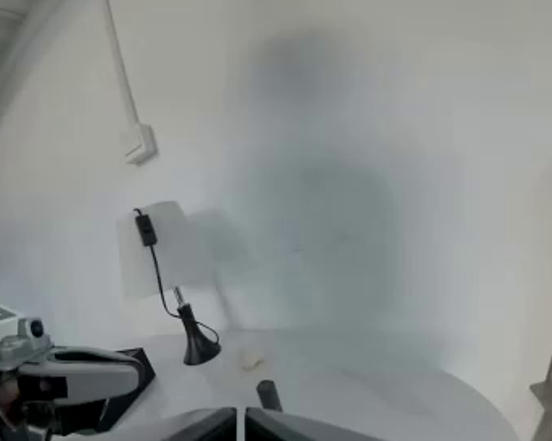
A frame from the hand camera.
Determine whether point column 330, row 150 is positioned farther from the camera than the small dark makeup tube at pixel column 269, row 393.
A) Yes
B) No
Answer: A)
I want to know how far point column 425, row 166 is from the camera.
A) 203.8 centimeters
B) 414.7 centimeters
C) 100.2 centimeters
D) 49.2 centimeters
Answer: D)
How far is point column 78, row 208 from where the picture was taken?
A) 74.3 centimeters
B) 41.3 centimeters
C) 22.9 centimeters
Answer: A)
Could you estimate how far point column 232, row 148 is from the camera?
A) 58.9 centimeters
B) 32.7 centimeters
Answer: A)
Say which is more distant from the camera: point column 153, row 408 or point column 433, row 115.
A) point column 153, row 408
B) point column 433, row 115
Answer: B)
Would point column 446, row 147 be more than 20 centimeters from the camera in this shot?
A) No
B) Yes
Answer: B)
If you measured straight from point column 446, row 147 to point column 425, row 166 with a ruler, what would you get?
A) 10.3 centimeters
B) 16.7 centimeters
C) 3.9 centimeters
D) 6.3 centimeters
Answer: D)
